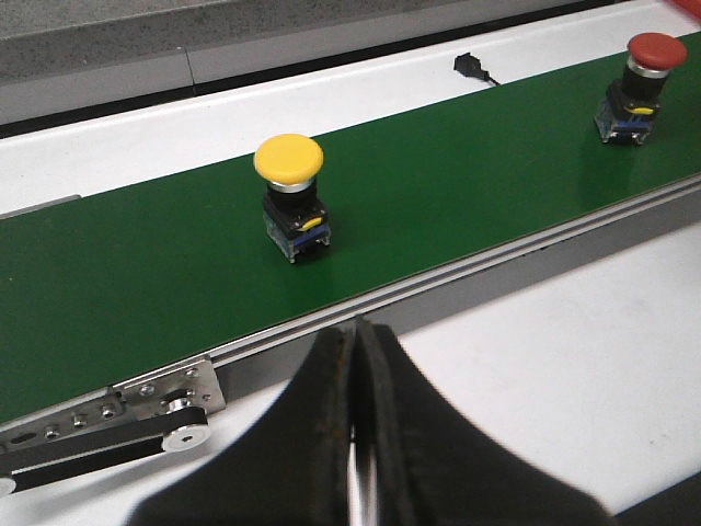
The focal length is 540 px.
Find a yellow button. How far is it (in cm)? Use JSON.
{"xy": [290, 158], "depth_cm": 28.5}
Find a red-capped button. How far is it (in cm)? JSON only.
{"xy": [658, 52], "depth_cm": 35.7}
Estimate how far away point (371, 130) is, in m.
0.420
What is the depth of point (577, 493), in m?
0.060
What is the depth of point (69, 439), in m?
0.279
